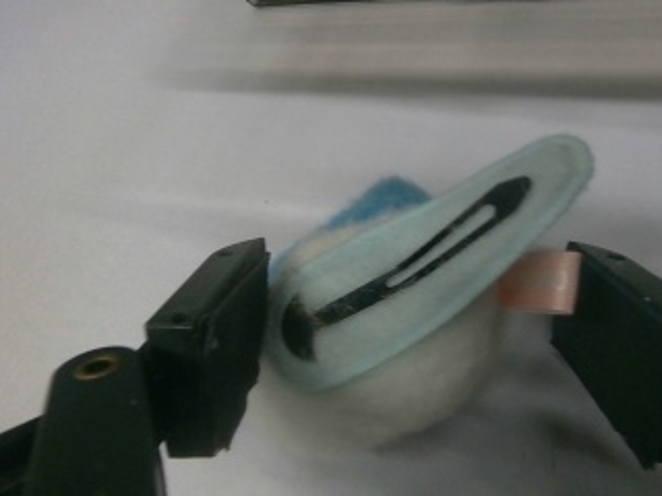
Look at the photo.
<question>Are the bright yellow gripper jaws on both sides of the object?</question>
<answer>There are gripper jaws on both sides, but they're black, not yellow.</answer>
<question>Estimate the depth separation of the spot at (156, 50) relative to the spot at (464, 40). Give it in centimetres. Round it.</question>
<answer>Around 7 cm, I think.</answer>
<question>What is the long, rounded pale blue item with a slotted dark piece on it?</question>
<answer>It looks like a snap hair clip covered in felt, seen from the back.</answer>
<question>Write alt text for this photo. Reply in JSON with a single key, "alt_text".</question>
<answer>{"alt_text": "A pale blue felt snap hair clip with a soft white and blue piece behind it, between the black jaws of a gripper over a white surface."}</answer>
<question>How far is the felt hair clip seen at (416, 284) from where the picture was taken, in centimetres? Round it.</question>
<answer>8 cm or so.</answer>
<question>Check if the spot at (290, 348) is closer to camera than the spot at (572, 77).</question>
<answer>yep</answer>
